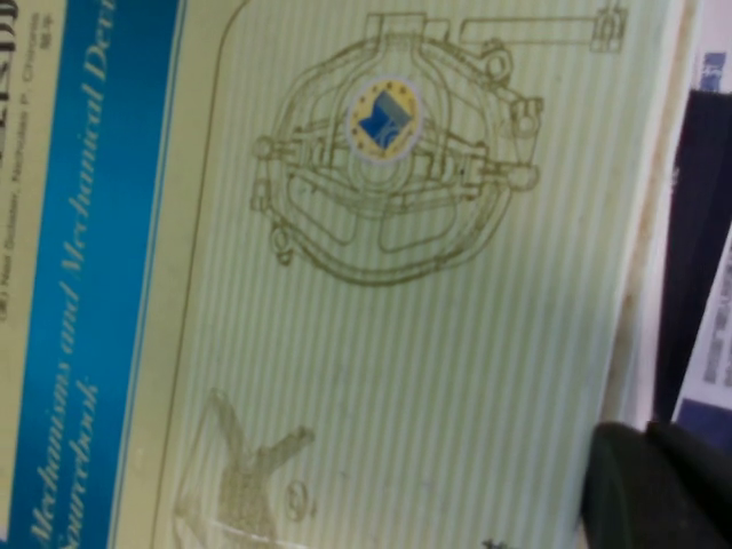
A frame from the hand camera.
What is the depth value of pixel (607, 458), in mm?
107 millimetres from the camera.
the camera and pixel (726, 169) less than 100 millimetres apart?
No.
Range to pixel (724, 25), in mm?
178 millimetres.
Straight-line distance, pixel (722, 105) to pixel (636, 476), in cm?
They're about 9.3 centimetres apart.
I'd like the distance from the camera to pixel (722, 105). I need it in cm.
Somewhere near 15.0 centimetres.
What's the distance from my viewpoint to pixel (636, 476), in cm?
Estimated at 9.6 centimetres.
